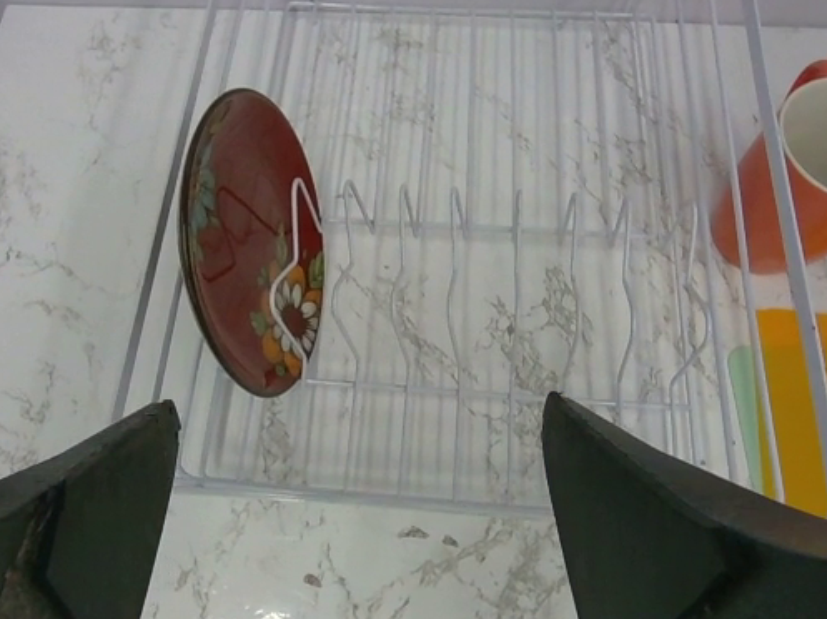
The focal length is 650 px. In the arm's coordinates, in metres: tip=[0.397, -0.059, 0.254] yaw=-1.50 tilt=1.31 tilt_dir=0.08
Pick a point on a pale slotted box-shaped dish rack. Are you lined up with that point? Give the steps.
Pale slotted box-shaped dish rack: pixel (490, 316)
Going straight down, the gripper lands at: (370, 544)
Offset right in the picture ≈ 0.077 m
Offset up in the picture ≈ 0.138 m
Picture right, in the arm's axes = (cos(yaw), sin(yaw)) = (cos(-1.50), sin(-1.50)) = (0.071, -0.997)
Picture up, in the arm's axes = (-sin(yaw), cos(yaw)) = (0.997, 0.071)
Move = offset right · picture right + offset up · picture up = 0.077 · (0.071, -0.997) + 0.138 · (0.997, 0.071) = (0.143, -0.067) m
Goal = tip + move = (0.397, -0.059) + (0.143, -0.067) = (0.540, -0.126) m
Length of the move = √(0.143² + (-0.067)²) = 0.158 m
Lined up (within 0.02 m)? 0.158 ≥ 0.02, so no
